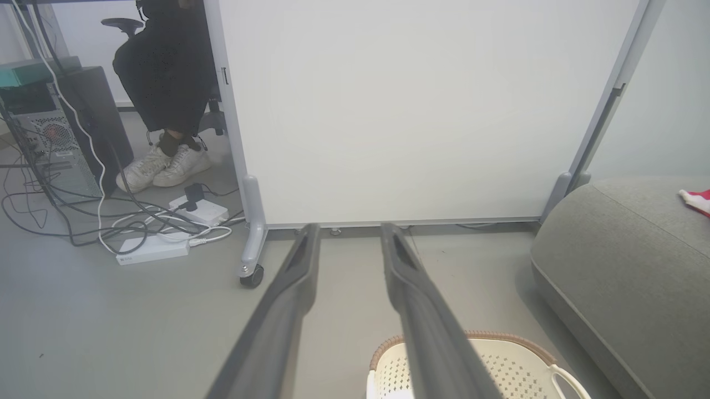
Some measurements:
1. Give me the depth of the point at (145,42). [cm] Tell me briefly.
Relative to the camera, the point at (145,42) sits at a depth of 101.0 centimetres.
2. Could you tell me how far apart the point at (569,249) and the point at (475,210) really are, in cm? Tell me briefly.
A string stretched from the point at (569,249) to the point at (475,210) would measure 33.7 centimetres.
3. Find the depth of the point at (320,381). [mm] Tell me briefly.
The z-distance from the camera to the point at (320,381) is 526 millimetres.
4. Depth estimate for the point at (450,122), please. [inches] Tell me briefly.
Along the camera's viewing axis, the point at (450,122) is 27.7 inches out.
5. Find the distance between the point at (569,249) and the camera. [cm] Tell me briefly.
The camera sees the point at (569,249) at a depth of 55.0 centimetres.
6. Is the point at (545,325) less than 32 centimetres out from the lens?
nope
